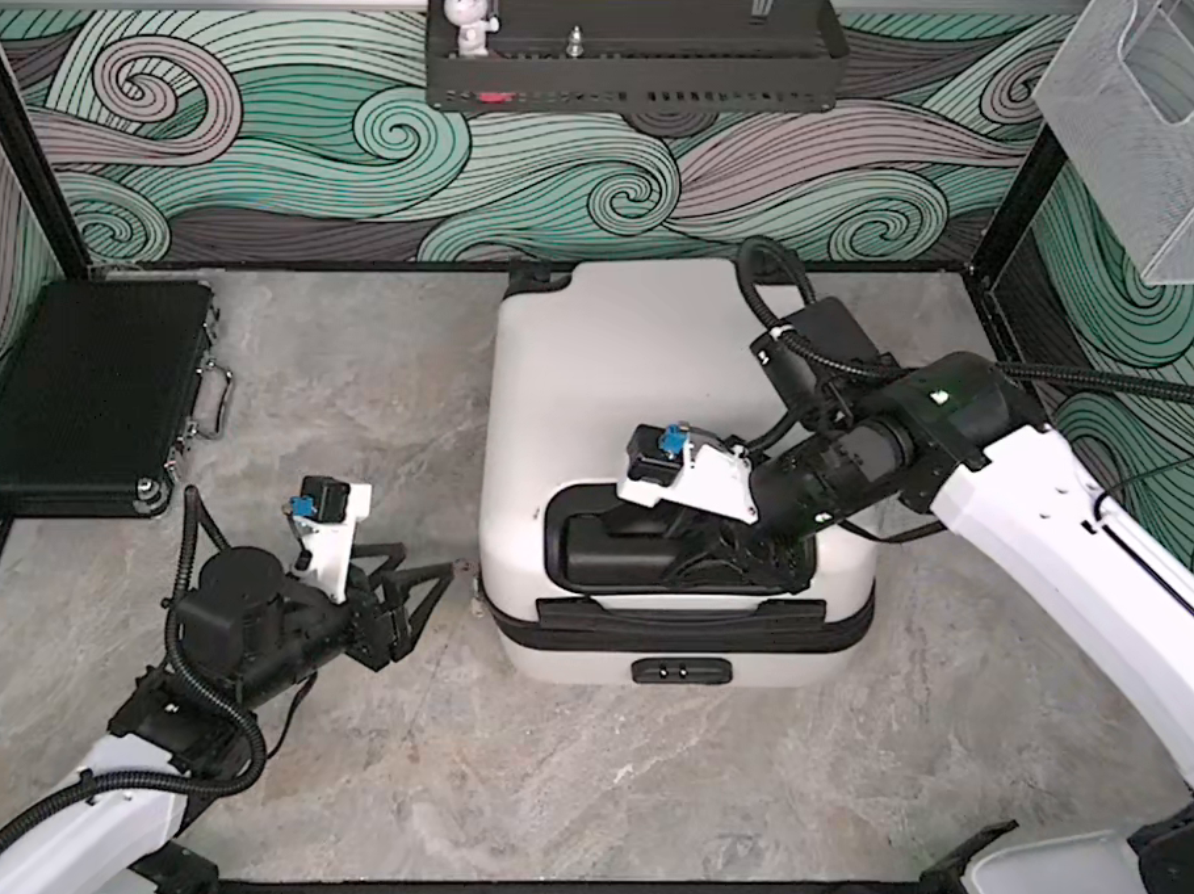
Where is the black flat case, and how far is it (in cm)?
(96, 389), 104.9 cm
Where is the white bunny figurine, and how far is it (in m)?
(465, 3), 0.898 m
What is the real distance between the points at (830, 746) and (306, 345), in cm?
70.9
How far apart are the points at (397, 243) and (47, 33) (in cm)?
46.2
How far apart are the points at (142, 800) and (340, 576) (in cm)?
20.7
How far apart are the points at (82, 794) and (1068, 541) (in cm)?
54.6
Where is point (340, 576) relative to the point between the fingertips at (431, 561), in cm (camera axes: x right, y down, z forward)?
-6.3, -0.8, -8.8
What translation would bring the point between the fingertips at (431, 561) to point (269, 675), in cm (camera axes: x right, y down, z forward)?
-10.8, 5.3, -12.5
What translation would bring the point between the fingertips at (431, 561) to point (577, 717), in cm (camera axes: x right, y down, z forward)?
12.9, 15.7, 6.1
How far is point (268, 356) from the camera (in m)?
1.15
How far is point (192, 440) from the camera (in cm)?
104.8
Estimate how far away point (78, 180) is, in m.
1.17
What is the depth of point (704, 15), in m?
0.97
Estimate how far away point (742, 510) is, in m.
0.63
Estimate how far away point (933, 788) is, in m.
0.83
